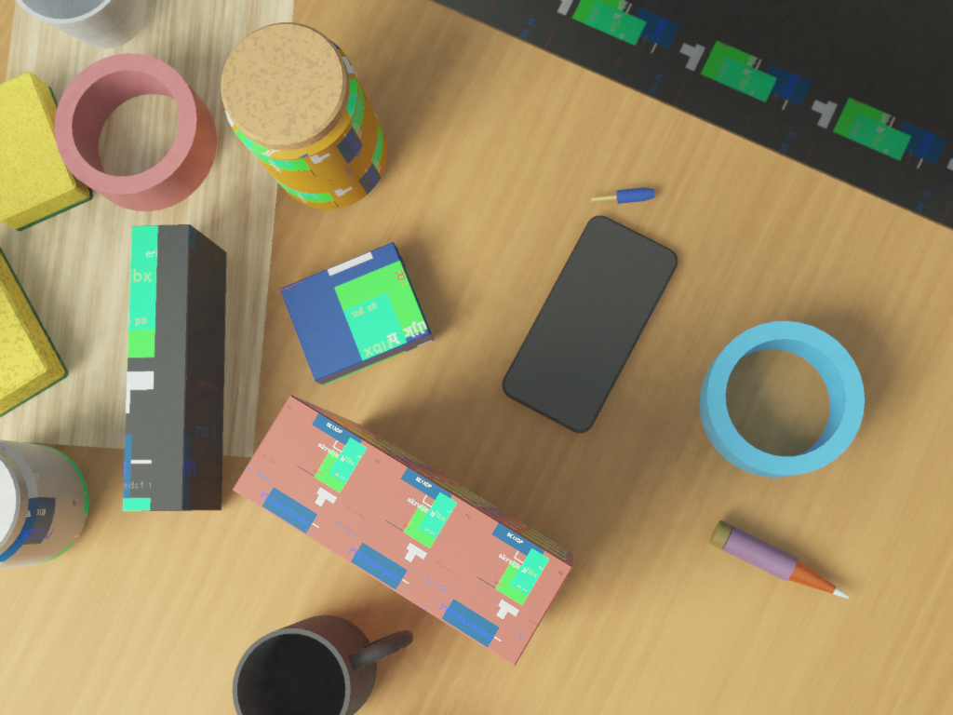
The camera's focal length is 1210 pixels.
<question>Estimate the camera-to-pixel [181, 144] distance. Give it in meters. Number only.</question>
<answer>0.827</answer>
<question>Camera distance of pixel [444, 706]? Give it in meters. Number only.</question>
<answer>0.812</answer>
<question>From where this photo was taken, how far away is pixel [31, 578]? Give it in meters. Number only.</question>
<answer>0.845</answer>
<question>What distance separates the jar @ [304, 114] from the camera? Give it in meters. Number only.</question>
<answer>0.717</answer>
